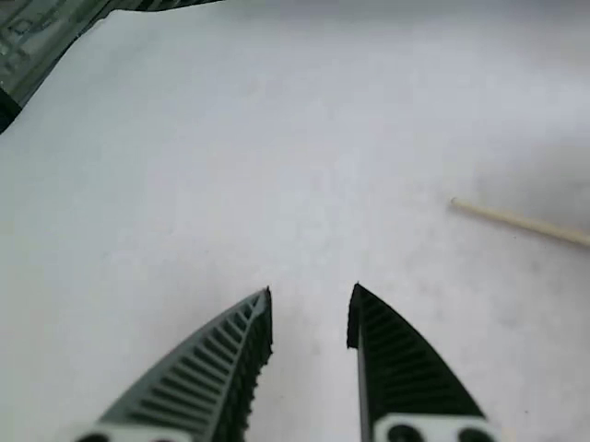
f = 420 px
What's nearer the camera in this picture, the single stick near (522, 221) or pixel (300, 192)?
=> the single stick near (522, 221)
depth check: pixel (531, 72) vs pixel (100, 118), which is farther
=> pixel (100, 118)
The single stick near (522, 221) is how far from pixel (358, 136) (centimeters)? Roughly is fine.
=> 12 cm
